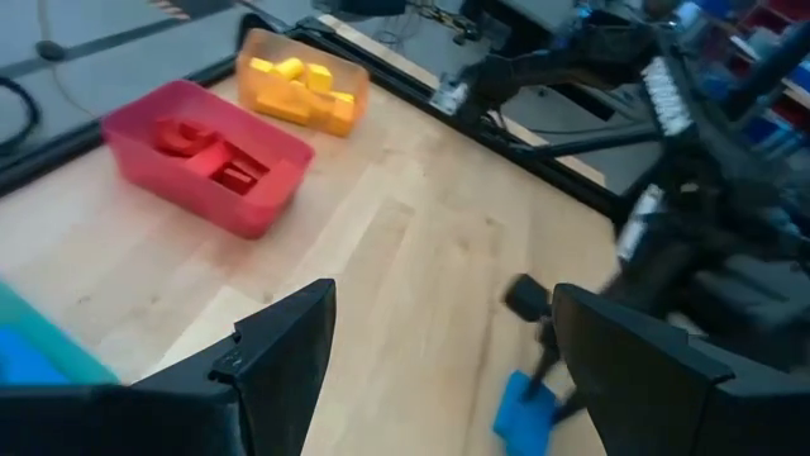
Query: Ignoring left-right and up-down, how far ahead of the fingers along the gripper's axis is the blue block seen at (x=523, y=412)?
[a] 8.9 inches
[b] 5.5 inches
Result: [a] 8.9 inches
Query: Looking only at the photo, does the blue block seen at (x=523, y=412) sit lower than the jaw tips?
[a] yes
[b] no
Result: [a] yes
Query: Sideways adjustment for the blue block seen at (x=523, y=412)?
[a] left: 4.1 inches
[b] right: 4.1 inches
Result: [b] right: 4.1 inches
